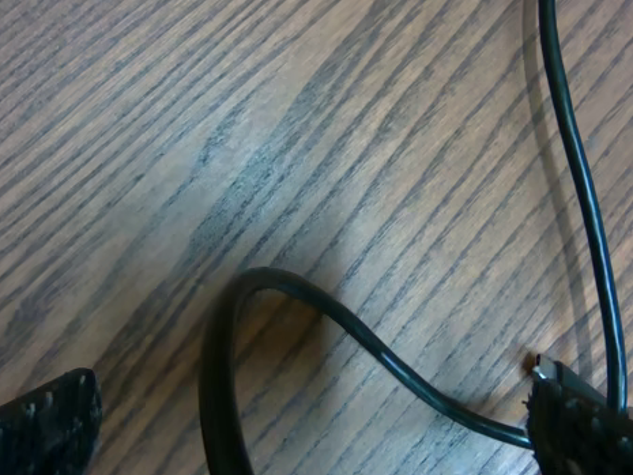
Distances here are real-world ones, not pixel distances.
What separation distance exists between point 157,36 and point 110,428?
0.371ft

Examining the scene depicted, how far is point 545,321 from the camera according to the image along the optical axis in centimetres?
14.2

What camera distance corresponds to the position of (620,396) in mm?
137

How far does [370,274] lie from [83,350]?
0.085 m

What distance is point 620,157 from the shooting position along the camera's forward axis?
5.87 inches

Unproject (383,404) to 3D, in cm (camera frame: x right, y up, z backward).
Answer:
(2.0, -5.1, -13.3)

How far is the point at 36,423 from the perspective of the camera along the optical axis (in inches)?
2.92

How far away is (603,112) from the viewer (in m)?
0.149

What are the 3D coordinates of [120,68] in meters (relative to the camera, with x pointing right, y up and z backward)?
(-0.057, 0.049, -0.129)

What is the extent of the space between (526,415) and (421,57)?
0.391 feet

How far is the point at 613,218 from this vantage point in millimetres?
147

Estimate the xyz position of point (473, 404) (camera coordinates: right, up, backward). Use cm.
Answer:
(4.9, -5.2, -13.7)

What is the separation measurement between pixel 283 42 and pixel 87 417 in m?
0.113

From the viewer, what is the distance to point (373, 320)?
0.134 meters

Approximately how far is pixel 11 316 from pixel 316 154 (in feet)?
0.317

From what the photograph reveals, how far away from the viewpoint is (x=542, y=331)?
0.141 metres

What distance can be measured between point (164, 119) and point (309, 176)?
1.80 inches

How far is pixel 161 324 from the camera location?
0.413 feet
